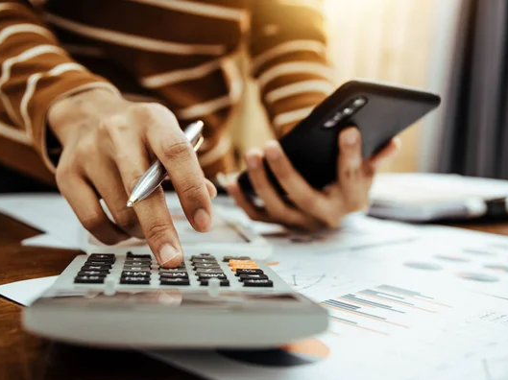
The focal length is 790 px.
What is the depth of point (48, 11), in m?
0.766
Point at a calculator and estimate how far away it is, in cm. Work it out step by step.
Position in the image: (172, 303)
Endpoints: (28, 306), (325, 309)
Size in the image = √((325 − 28)² + (309 − 306)²) = 297 px
True size ≈ 13.8 cm
Distance = focal length × true size / size in the image = 790 × 13.8 / 297 = 36.7 cm
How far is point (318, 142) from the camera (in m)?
0.619
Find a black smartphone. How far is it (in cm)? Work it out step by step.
Position in the image: (340, 115)
Endpoints: (240, 184), (428, 92)
Size in the image = √((428 − 240)² + (184 − 92)²) = 209 px
True size ≈ 16.1 cm
Distance = focal length × true size / size in the image = 790 × 16.1 / 209 = 60.9 cm
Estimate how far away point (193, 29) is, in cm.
81.0
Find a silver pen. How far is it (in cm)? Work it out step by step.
Position in the image: (159, 168)
Endpoints: (127, 205), (203, 122)
Size in the image = √((203 − 127)² + (205 − 122)²) = 113 px
True size ≈ 6.8 cm
Distance = focal length × true size / size in the image = 790 × 6.8 / 113 = 47.5 cm
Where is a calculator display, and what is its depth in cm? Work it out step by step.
Position in the image: (172, 298)
Endpoints: (39, 298), (302, 300)
Size in the image = √((302 − 39)² + (300 − 298)²) = 263 px
True size ≈ 12.7 cm
Distance = focal length × true size / size in the image = 790 × 12.7 / 263 = 38.1 cm
